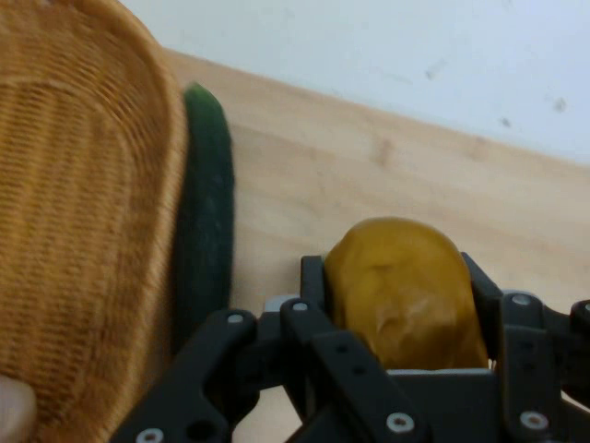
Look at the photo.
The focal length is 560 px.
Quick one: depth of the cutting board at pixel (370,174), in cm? Roughly 38.5cm
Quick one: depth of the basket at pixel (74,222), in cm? Roughly 36.2cm
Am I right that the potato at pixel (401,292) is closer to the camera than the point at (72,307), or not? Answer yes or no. Yes
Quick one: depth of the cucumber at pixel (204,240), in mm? Roughly 333mm
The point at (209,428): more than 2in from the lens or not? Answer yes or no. Yes
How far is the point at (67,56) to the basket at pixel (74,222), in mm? Roughly 119mm
